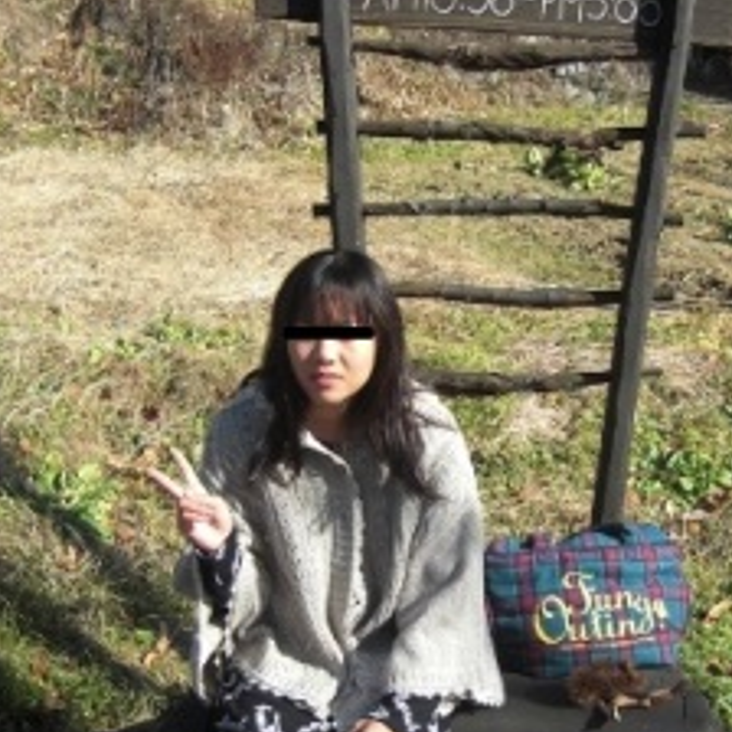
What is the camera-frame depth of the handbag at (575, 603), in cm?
226.2
